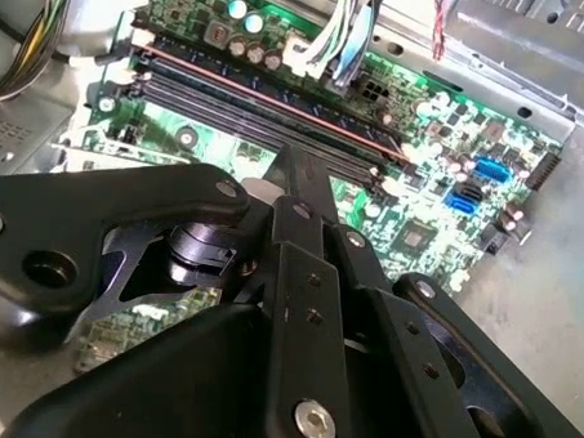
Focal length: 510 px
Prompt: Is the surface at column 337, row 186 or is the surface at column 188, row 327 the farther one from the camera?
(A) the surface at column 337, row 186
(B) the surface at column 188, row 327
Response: A

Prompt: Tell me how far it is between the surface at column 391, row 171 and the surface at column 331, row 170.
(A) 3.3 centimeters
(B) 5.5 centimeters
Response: A

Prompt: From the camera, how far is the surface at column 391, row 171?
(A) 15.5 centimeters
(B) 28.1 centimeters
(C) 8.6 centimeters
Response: B

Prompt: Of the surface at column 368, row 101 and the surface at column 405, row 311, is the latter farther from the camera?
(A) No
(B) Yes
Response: A

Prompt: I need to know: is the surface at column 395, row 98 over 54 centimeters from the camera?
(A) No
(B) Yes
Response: A

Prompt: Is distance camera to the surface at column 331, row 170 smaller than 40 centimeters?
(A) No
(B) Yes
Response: B

